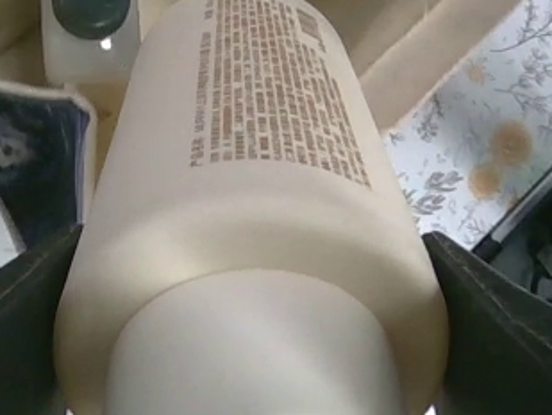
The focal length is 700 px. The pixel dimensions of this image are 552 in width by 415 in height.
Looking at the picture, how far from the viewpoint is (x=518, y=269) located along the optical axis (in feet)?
1.88

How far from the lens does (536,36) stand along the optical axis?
0.58 meters

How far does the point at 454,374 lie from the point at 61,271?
0.215 ft

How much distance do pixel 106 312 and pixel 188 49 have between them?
7.9cm

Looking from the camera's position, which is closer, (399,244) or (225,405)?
(225,405)

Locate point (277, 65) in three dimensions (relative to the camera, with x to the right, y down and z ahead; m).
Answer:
(0.000, -0.032, 0.153)

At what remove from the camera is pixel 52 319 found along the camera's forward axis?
0.367 ft

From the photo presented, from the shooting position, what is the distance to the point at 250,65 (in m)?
0.15

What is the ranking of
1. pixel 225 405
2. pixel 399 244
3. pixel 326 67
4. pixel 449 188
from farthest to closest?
pixel 449 188 → pixel 326 67 → pixel 399 244 → pixel 225 405

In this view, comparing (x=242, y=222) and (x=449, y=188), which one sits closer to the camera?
(x=242, y=222)

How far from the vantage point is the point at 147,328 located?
0.340ft

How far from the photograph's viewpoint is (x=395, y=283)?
0.363 feet

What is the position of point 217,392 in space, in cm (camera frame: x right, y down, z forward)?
(-0.7, 2.3, 8.9)

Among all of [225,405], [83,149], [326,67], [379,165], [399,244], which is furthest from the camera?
[83,149]

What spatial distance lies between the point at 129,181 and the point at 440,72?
0.583ft

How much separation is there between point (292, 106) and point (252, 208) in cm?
3.8

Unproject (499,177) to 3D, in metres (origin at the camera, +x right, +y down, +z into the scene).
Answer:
(0.184, -0.025, 0.574)

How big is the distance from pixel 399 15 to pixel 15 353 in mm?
240

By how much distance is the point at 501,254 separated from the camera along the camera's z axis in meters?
0.57

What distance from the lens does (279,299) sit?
103mm

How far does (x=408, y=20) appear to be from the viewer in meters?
0.29

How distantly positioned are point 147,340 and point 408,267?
0.137 feet
